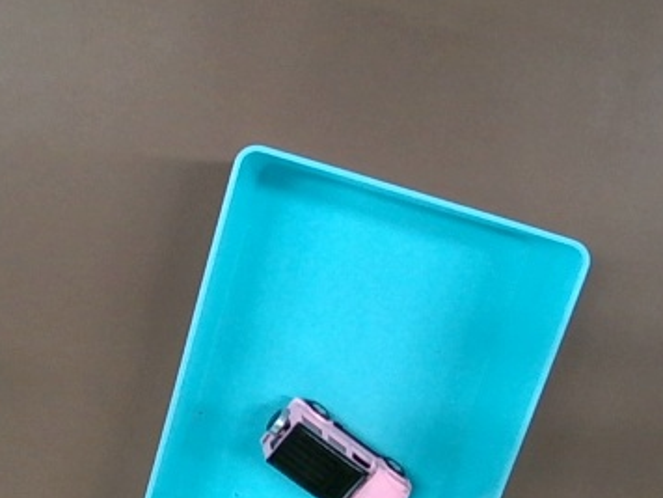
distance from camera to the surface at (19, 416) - 0.584 m.
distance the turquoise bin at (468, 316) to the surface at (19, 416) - 0.381 m.
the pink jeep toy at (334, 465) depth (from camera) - 0.539 m.
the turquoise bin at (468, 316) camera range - 0.572 m.
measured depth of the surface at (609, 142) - 0.564 m.
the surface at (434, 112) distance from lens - 0.559 m.
